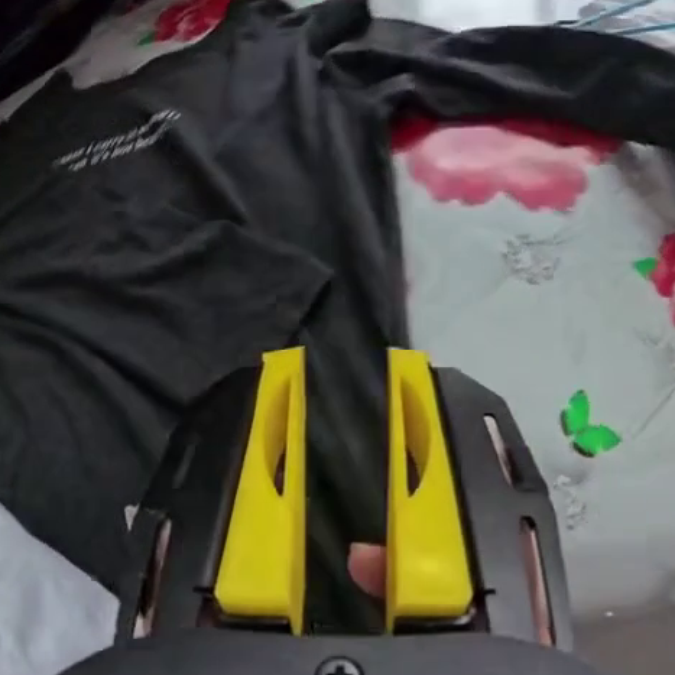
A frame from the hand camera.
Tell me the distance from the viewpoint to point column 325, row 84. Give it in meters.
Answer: 0.277 meters
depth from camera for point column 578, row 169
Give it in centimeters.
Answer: 23.6 centimeters
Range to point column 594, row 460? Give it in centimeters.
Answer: 18.3 centimeters
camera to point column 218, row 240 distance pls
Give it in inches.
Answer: 10.0 inches
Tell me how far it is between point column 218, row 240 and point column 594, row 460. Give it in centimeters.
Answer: 25.8 centimeters
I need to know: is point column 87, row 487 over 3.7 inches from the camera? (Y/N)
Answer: Y
